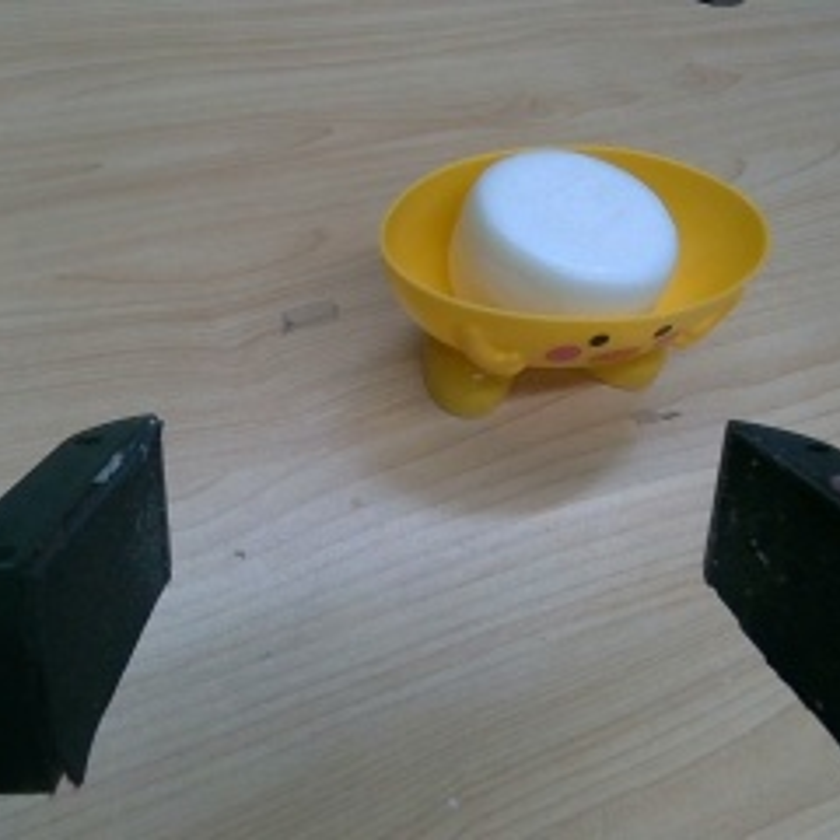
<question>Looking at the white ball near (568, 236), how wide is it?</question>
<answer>6.5 cm</answer>
